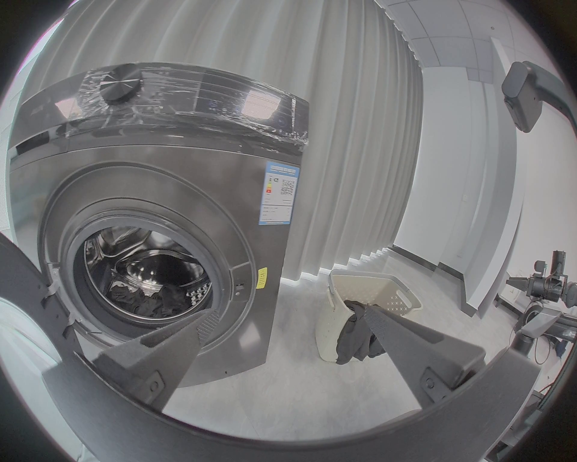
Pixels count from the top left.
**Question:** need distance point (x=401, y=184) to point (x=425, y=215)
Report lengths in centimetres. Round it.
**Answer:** about 63cm

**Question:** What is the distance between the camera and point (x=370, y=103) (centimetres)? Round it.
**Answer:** about 82cm

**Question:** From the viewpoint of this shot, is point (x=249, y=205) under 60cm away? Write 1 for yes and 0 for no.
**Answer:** 1

